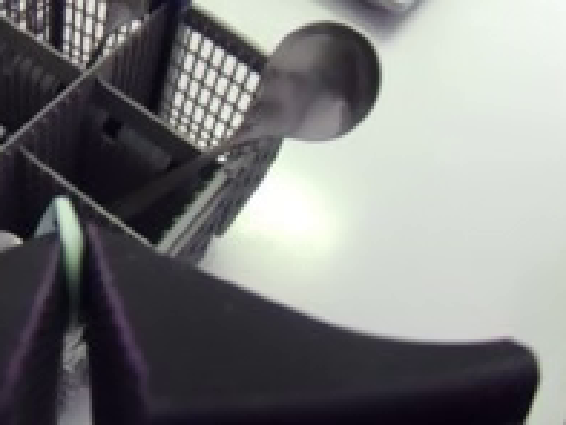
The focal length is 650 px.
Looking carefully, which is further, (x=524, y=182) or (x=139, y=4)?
(x=524, y=182)

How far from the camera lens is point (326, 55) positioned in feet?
0.736

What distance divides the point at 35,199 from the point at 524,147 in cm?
37.9

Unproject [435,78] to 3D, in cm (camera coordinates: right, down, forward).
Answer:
(12.3, -9.8, 50.1)

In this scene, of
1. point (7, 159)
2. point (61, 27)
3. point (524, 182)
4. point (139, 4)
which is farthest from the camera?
point (524, 182)

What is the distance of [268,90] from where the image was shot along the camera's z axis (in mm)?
245

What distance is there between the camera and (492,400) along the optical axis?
0.049 m

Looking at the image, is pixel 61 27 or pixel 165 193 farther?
pixel 61 27

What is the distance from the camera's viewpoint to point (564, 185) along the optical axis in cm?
49.0

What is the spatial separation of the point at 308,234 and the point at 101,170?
14.5 cm

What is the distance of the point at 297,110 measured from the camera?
240 millimetres

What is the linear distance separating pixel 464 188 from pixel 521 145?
0.263ft

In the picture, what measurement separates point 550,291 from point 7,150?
369 mm

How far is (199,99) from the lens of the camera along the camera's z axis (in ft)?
1.119

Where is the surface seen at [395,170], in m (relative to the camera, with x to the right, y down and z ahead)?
(0.077, -0.026, 0.443)

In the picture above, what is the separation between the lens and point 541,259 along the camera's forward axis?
44.6 cm

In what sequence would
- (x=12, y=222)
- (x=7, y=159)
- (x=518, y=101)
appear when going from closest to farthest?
1. (x=7, y=159)
2. (x=12, y=222)
3. (x=518, y=101)

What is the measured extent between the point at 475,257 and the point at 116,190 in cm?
24.8

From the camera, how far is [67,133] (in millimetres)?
275

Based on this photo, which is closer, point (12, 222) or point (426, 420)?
point (426, 420)

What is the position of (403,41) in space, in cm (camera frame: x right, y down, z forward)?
(10.2, -13.1, 51.3)

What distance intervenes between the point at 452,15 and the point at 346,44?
37.0 cm

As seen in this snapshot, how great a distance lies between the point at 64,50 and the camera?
350mm
